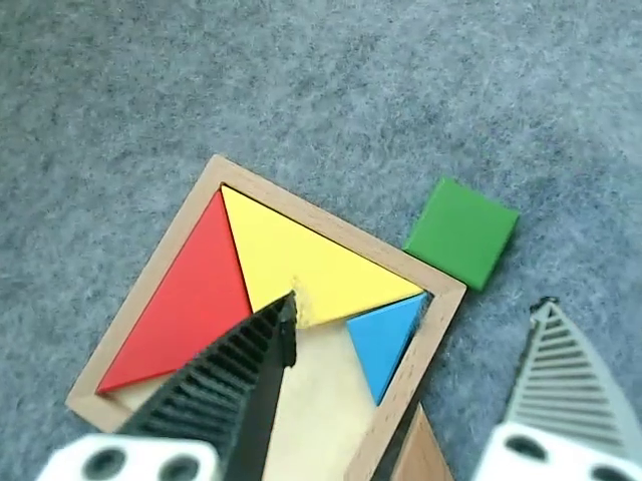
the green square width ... 3.5 centimetres
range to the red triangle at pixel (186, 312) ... 18.8 centimetres
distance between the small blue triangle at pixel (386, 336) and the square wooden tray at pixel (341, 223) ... 5.0 centimetres
